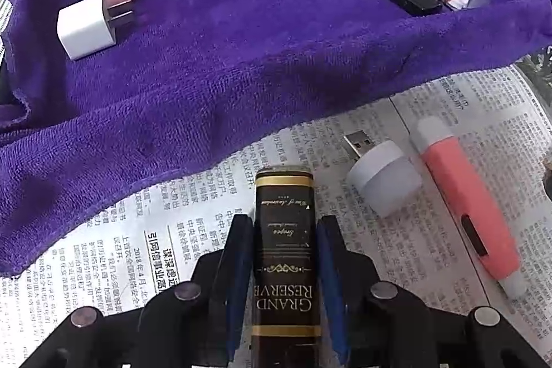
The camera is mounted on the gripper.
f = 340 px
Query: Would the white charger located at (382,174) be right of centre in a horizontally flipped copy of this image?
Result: no
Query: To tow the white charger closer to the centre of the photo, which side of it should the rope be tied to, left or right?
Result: left
